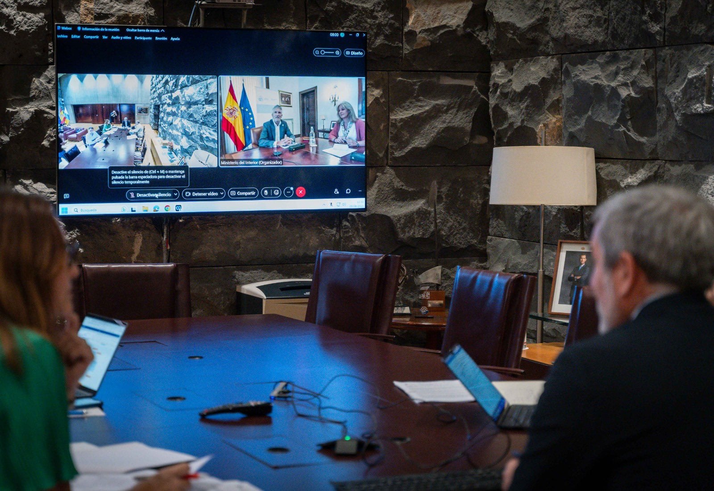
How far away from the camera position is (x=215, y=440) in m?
1.87

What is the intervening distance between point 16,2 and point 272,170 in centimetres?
163

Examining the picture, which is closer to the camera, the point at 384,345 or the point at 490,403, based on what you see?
the point at 490,403

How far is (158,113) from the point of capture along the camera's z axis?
15.3 ft

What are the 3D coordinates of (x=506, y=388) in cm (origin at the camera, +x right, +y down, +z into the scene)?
(40, 38, 228)

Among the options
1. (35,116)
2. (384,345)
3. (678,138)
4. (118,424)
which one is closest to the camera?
(118,424)

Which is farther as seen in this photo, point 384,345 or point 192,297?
point 192,297

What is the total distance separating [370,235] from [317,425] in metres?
3.27

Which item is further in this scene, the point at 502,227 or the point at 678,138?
the point at 502,227

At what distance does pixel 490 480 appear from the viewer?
1.54 meters

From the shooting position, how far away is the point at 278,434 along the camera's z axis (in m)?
1.93

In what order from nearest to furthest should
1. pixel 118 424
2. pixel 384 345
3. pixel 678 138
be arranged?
pixel 118 424 < pixel 384 345 < pixel 678 138

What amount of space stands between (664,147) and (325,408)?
2.52m

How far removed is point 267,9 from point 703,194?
267 centimetres

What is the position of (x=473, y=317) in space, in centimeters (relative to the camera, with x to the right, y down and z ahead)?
(46, 28, 334)

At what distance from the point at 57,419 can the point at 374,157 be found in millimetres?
4031

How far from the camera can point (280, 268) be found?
5.11 metres

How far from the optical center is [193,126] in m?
4.74

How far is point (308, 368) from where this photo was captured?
265 centimetres

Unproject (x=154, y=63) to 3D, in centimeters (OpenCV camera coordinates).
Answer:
(-111, -100, 464)

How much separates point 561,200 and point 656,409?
2974mm

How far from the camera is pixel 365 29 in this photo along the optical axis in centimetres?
511

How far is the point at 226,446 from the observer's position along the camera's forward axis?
183 cm
